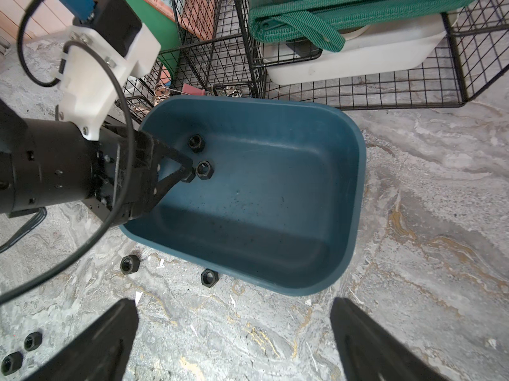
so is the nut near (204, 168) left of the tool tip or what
Yes.
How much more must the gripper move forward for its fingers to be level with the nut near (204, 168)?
8.3 in forward.
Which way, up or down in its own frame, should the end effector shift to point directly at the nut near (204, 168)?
Down.
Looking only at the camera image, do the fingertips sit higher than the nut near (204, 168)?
No.
